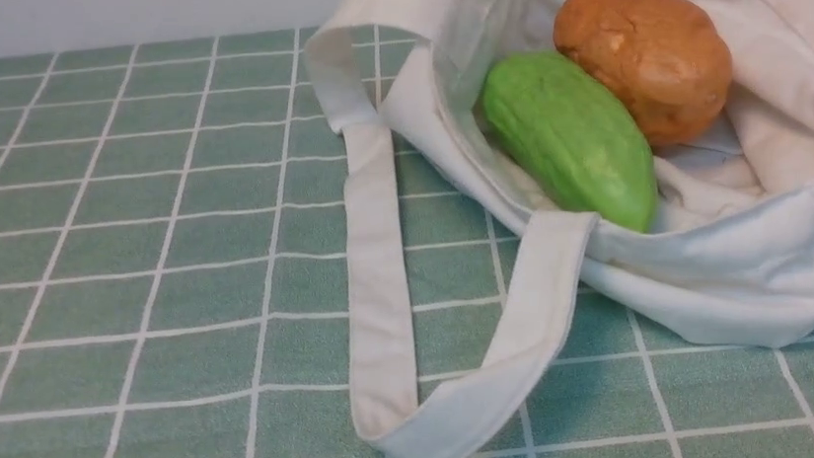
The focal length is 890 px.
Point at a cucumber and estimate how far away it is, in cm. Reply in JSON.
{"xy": [567, 132], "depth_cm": 34.6}
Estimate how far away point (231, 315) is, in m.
0.346
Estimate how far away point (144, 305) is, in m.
0.352
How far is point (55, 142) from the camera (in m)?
0.443
